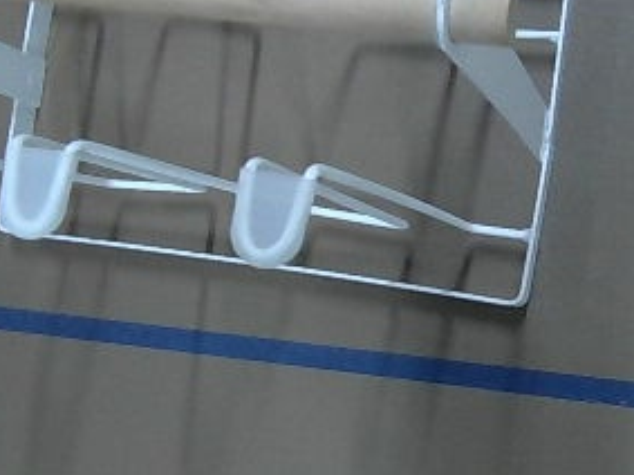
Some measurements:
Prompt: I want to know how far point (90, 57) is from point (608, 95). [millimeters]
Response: roughly 223 mm

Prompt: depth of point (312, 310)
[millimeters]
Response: roughly 426 mm

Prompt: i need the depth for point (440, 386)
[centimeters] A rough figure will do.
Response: roughly 41 cm

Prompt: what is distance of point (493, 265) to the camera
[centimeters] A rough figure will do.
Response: roughly 40 cm

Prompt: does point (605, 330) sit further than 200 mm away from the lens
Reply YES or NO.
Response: YES

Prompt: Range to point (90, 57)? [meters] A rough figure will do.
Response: roughly 0.47 m

